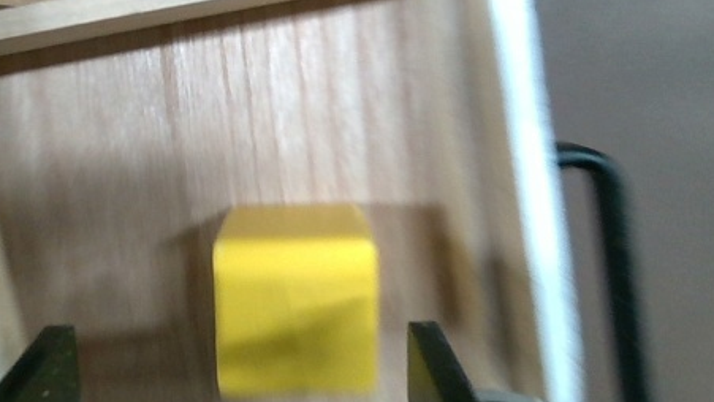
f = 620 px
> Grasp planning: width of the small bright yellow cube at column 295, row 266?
The small bright yellow cube at column 295, row 266: about 4.5 cm.
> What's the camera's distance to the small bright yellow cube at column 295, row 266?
About 16.9 cm.
